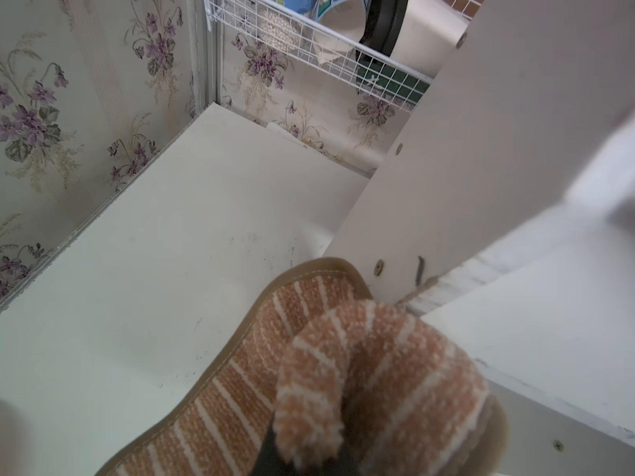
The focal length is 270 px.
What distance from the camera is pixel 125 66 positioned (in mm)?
355

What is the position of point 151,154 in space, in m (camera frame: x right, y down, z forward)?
(-0.305, -0.144, 0.474)

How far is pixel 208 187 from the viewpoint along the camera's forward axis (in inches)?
16.72

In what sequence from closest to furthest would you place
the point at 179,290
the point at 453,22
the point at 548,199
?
the point at 548,199, the point at 453,22, the point at 179,290

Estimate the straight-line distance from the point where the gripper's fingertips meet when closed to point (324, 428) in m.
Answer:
0.03

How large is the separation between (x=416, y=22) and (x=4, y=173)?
44.3cm

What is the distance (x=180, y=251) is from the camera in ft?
1.18

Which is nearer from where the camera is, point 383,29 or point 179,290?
point 383,29

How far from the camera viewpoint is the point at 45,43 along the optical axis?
25.7 cm

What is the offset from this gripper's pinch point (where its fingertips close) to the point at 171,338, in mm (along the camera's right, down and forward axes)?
(-167, 61, 209)

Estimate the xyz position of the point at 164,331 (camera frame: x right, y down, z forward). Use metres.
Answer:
(-0.181, 0.103, 0.306)

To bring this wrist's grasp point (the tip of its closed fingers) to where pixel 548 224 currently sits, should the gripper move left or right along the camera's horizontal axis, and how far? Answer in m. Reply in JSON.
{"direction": "right", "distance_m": 0.049}

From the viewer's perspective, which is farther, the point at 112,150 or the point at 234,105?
the point at 234,105

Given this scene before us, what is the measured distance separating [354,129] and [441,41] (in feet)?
0.93

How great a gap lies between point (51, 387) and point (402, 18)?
1.555 ft

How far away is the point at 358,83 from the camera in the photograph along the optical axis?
1.006ft

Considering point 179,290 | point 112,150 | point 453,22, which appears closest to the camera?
point 453,22

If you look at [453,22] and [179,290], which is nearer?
[453,22]

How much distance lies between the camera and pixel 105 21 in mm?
305

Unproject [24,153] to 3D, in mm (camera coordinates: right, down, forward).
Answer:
(-324, -87, 278)

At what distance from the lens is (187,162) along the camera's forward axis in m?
0.43

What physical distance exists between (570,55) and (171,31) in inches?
20.54

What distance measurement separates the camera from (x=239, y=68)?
513mm

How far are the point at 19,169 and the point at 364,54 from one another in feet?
1.29

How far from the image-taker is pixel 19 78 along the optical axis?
0.813ft

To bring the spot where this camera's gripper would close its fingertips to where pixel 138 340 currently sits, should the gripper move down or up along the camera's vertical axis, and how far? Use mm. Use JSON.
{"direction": "down", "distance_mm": 59}

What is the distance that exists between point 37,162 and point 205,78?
32.2 centimetres
